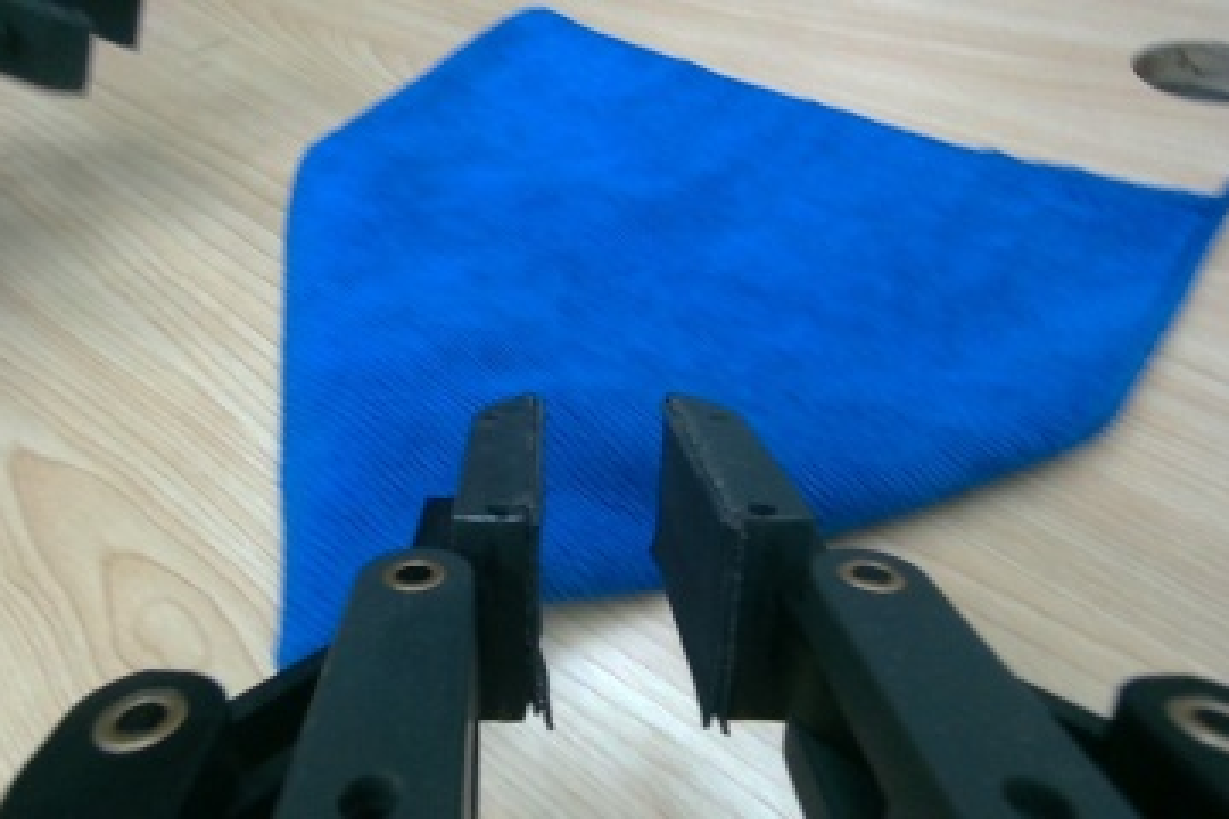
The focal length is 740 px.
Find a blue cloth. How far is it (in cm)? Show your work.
Position in the image: (602, 230)
Opposite edges: (287, 360), (1151, 188)
Span in pixels = √((1151 - 287)² + (360 - 188)²) = 881 px
True span ≈ 27.5 cm
Distance from the camera = focal length × true span / span in pixels = 740 × 27.5 / 881 = 23.1 cm
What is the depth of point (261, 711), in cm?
6.2
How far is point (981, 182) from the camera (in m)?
0.244
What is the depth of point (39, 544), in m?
0.193
